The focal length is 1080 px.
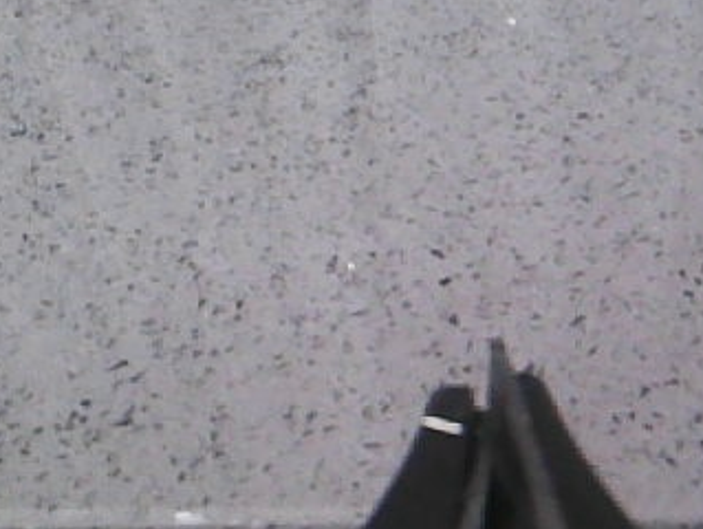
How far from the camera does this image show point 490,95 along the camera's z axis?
10.36 inches

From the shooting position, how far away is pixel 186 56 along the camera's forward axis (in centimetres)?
29.3

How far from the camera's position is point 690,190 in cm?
22.7

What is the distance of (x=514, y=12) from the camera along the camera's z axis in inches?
11.67

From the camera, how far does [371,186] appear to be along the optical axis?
239 mm

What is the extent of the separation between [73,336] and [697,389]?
114 millimetres

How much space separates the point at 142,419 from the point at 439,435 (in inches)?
4.08

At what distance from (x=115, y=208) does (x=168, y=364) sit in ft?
0.173

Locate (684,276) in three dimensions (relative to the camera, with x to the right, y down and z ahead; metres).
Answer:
(0.064, 0.003, 0.206)

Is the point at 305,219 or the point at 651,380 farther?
the point at 305,219

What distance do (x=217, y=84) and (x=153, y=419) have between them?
0.112 metres

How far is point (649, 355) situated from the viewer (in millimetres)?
191

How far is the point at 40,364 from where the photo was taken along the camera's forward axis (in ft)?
0.681

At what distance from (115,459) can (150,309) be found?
0.036 m

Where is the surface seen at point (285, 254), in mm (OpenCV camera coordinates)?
(-13, -2, 224)

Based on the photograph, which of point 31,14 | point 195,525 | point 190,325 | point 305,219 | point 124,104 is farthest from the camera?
point 31,14

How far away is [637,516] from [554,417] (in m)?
0.072

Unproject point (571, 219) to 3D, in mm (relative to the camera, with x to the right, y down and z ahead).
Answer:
(46, -9, 223)

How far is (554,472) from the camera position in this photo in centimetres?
9.2

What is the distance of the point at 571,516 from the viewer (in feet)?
0.280

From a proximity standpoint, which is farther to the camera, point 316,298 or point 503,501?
point 316,298

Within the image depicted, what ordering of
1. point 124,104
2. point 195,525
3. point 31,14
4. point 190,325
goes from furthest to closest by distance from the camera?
point 31,14 > point 124,104 > point 190,325 > point 195,525

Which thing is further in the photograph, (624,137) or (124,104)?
(124,104)
